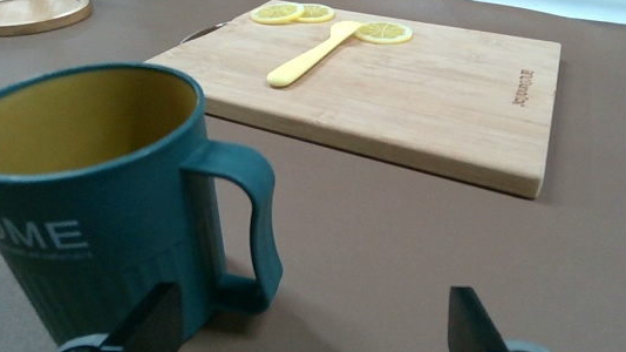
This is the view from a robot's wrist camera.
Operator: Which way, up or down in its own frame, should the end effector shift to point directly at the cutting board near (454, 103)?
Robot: up
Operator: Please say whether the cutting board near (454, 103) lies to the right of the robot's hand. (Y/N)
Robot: Y
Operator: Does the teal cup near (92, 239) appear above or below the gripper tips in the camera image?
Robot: above
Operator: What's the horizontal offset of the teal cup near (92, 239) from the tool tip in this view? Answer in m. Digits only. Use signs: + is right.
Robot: -0.068
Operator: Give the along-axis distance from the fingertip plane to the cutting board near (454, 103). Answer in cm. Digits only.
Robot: 17.6
